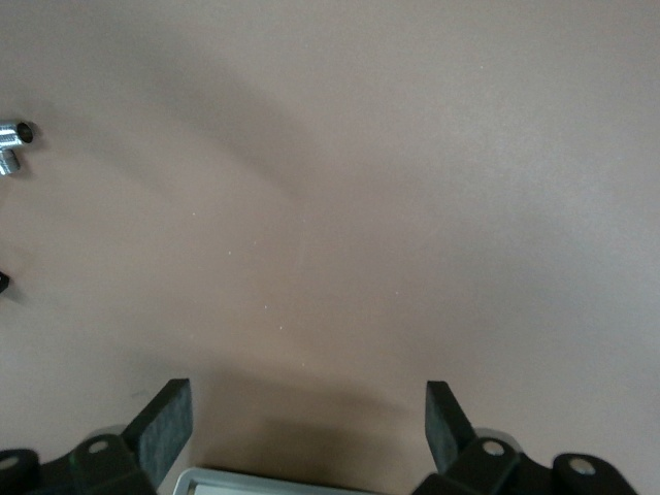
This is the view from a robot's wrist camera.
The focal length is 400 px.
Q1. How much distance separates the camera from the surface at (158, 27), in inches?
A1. Roughly 10.3 in.

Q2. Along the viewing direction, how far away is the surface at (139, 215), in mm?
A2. Roughly 320 mm from the viewpoint.

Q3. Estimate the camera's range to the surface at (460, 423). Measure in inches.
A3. Roughly 4.6 in.

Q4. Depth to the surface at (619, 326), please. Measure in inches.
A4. Estimated at 14.2 in.

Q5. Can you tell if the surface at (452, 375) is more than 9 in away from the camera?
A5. Yes

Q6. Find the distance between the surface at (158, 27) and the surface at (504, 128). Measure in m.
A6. That's roughly 0.247 m.

